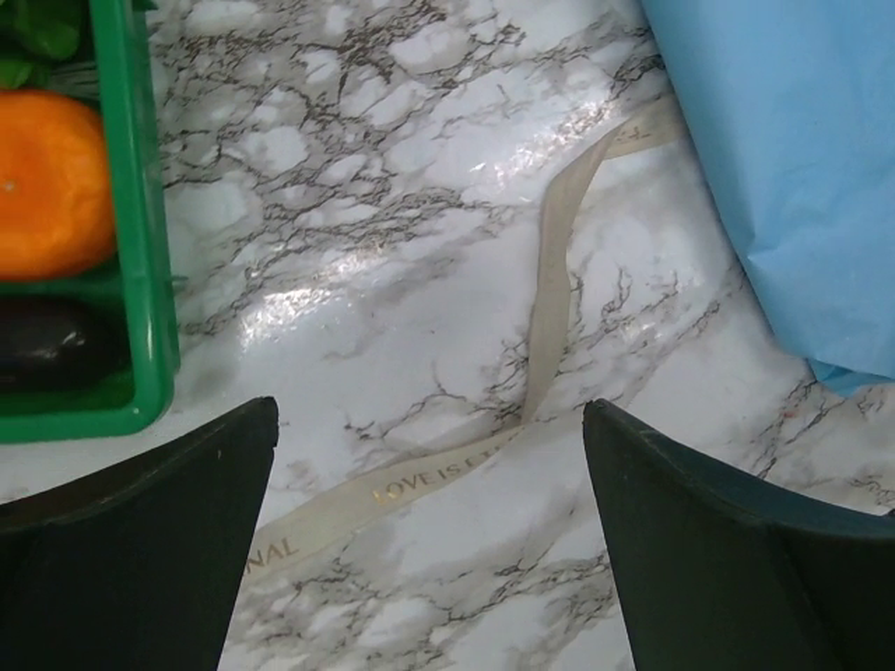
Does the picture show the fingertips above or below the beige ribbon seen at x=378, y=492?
In the picture, the fingertips are above the beige ribbon seen at x=378, y=492.
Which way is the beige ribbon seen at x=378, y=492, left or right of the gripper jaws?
My answer: left.
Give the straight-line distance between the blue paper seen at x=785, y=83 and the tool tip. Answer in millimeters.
Around 236 mm, I'd say.
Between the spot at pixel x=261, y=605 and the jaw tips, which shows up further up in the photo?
In the photo, the jaw tips appear further up.
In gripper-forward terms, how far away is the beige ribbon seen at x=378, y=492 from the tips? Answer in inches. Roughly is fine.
Estimated 2 in.
